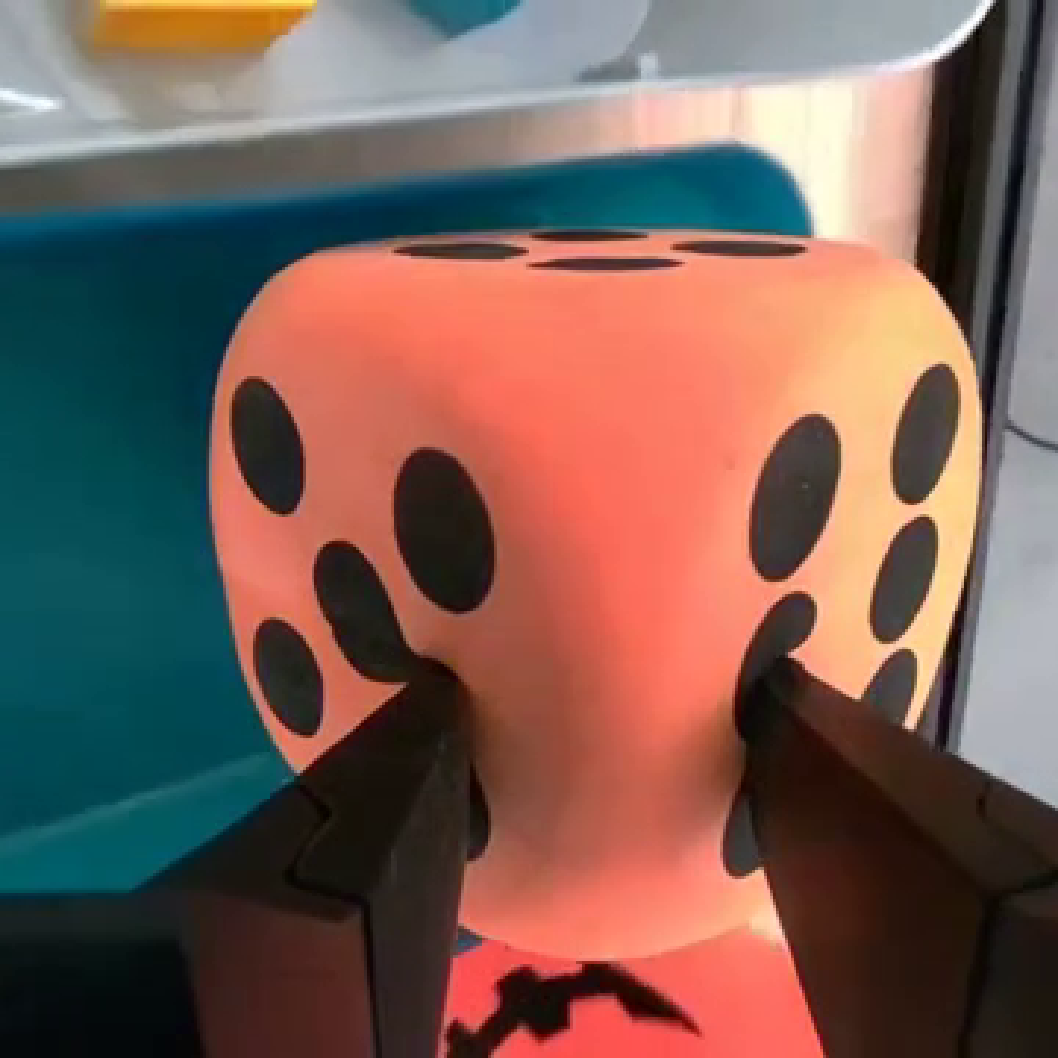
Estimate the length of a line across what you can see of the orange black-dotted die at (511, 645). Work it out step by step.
Real size ≈ 9.5 cm
Endpoints: (236, 645), (944, 645)
Size in the image = 944 - 236 = 708 px
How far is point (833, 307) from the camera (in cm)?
9.3
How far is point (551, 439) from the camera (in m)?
0.084
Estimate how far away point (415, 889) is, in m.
0.073
